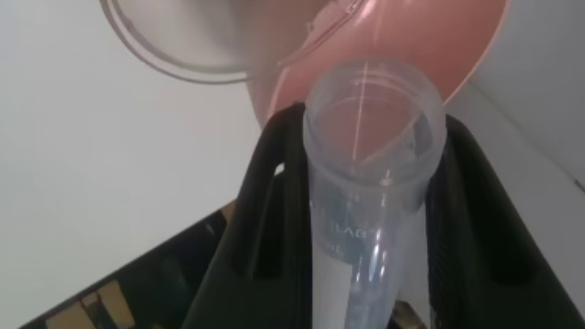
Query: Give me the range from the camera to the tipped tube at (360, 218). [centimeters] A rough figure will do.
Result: 11 cm
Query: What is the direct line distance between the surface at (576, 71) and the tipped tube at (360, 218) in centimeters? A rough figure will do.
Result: 29 cm
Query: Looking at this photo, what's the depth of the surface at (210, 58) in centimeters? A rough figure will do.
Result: 28 cm
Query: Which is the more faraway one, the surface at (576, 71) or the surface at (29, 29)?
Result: The surface at (576, 71)
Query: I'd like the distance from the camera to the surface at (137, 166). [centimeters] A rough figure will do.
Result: 31 cm
